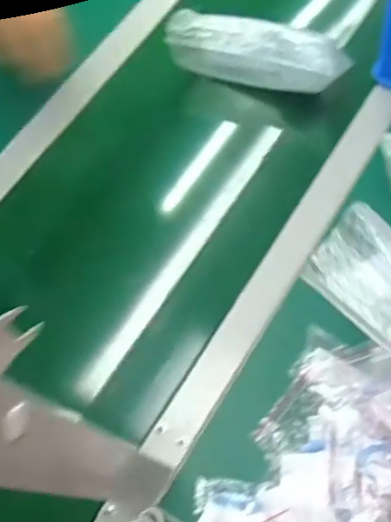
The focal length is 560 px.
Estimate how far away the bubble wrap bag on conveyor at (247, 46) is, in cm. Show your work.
Edges: (165, 30), (350, 67)
Actual size ≈ 22.4 cm
Size in pixels = √((350 − 165)² + (67 − 30)²) = 189 px
Distance = focal length × actual size / size in pixels = 560 × 22.4 / 189 = 66.4 cm
